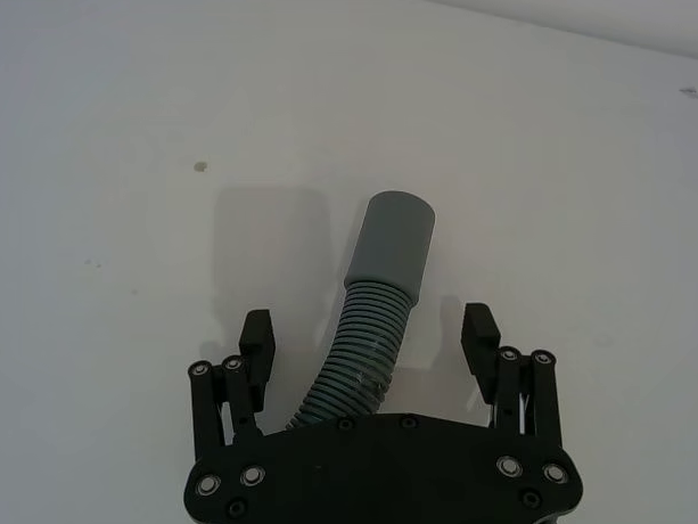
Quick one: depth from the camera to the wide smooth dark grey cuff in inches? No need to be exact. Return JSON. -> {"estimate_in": 6}
